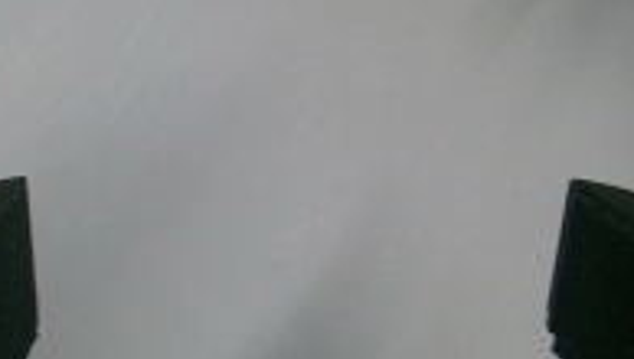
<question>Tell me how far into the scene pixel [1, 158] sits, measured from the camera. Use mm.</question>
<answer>175 mm.</answer>
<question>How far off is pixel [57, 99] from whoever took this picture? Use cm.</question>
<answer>18.9 cm.</answer>
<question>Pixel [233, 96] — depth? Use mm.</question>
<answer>203 mm.</answer>
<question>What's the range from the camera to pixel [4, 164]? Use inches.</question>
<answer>6.8 in.</answer>
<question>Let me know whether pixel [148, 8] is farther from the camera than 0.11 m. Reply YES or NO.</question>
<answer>YES.</answer>
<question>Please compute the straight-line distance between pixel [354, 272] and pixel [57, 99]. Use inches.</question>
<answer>3.7 in.</answer>
